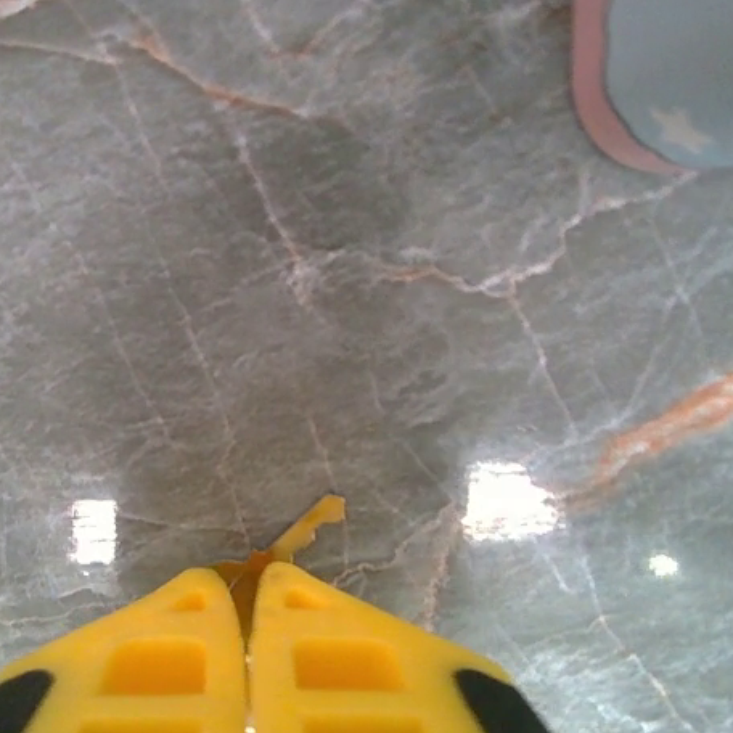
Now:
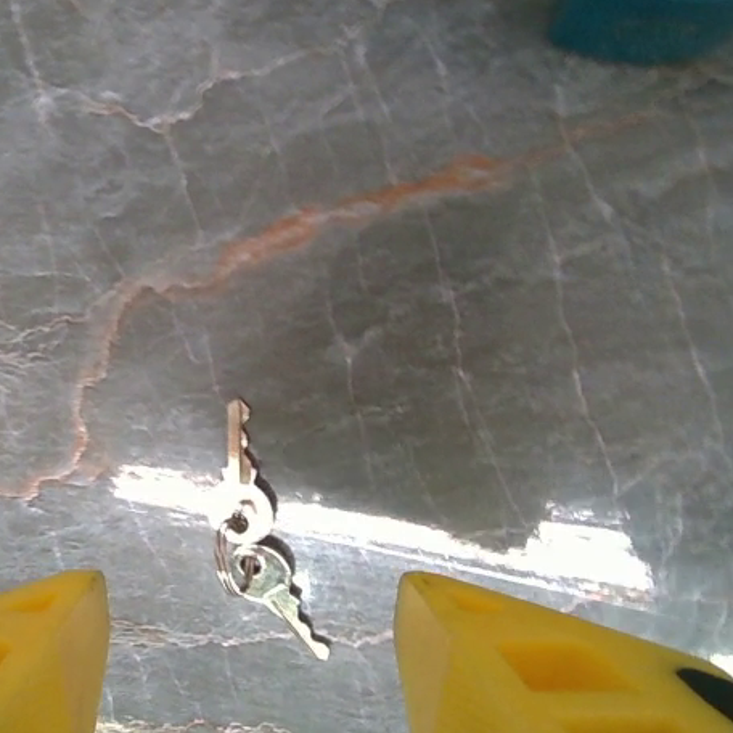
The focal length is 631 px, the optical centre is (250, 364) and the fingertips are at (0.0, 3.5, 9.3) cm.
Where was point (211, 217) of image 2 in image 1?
[588, 402]
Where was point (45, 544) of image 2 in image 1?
out of view
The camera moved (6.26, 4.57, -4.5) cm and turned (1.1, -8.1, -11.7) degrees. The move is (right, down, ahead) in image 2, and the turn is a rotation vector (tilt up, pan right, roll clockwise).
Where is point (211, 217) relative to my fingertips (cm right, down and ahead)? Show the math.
Match in image 1: (588, 402)
Lens distortion: small
Without the rotation = (588, 402) rotated by (-1.1, 8.1, 11.7) degrees = (695, 502)
Disparity in x = 695 - 211 = 484 px
Pixels from centre = 695 - 250 = 445 px
Depth = (focal length * move right - pixels from centre * move ahead) / disparity = (631 * 6.26 - 445 * (-4.5)) / 484 = (3950.06 - (-2002.5)) / 484 = 5952.56 / 484 = 12.3 cm
Right of the camera = (x - centre x) * depth / focal length = (211 - 250) * 12.3 / 631 = -0.8 cm
Down from the camera = (y - centre y) * depth / focal length = (217 - 364) * 12.3 / 631 = -2.9 cm
Offset = (right, down, depth) - fingertips = (-0.8, -2.9, 12.3) - (0.0, 3.5, 9.3) = (-0.8, -6.4, 3.0) cm
Would closing now pinch that exact spot? no
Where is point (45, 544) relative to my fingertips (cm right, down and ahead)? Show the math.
Match in image 1: out of view, so can't triangulate
Depth by eye ≈ 14.7 cm
Right of the camera = (x - centre x) * depth / focal length = (45 - 250) * 14.7 / 631 = -4.8 cm
Down from the camera = (y - centre y) * depth / focal length = (544 - 364) * 14.7 / 631 = 4.2 cm
Offset = (right, down, depth) - fingertips = (-4.8, 4.2, 14.7) - (0.0, 3.5, 9.3) = (-4.8, 0.7, 5.4) cm
Would closing now pinch that exact spot? no
